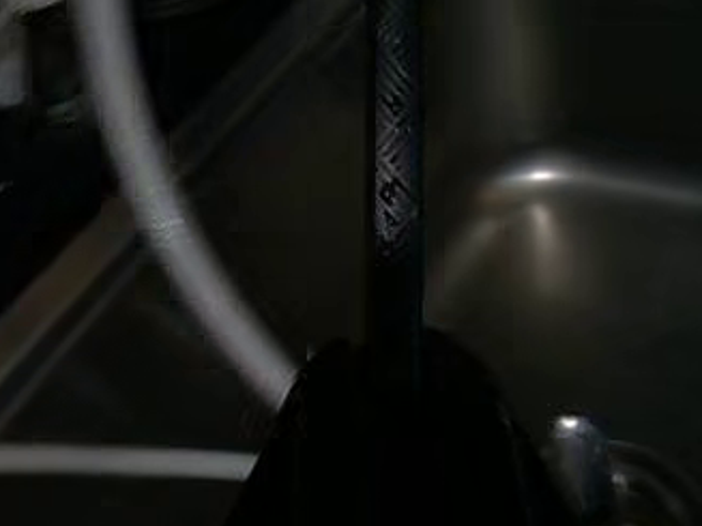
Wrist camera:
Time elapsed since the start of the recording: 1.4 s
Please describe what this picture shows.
The picture shows a dim close-up view of a dark, upright, textured rod above a black shape at the bottom edge, with a pale curved band on the left and a shiny, metallic-looking surface on the right.

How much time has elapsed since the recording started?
1.4 seconds

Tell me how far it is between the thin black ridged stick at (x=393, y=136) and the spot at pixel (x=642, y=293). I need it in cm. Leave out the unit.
46.1

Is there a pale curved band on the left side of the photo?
Yes, there is.

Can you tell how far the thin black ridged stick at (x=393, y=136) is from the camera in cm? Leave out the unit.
8.9

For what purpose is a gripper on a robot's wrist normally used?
It is normally used for grasping and moving objects.

